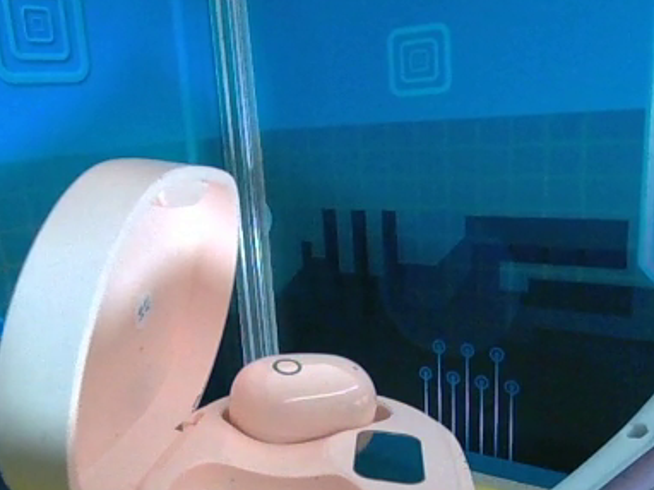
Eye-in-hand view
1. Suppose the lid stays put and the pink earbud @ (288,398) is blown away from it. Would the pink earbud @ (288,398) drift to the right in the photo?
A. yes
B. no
A.
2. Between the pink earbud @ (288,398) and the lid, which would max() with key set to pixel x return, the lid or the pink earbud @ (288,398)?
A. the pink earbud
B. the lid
A.
